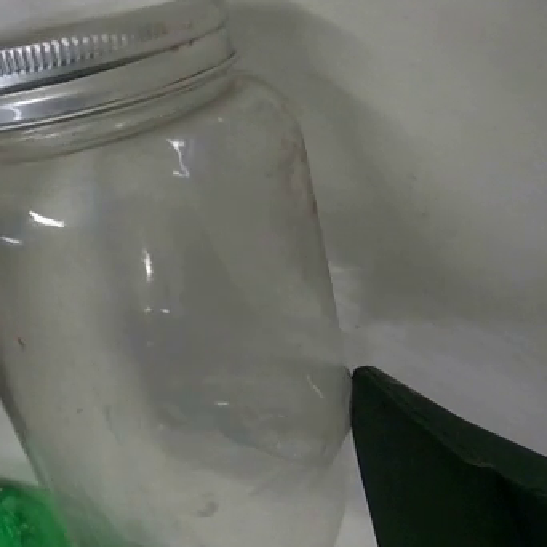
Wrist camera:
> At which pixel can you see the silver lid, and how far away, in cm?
(87, 63), 10 centimetres
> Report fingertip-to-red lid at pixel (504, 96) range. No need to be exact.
Can't see any red lid
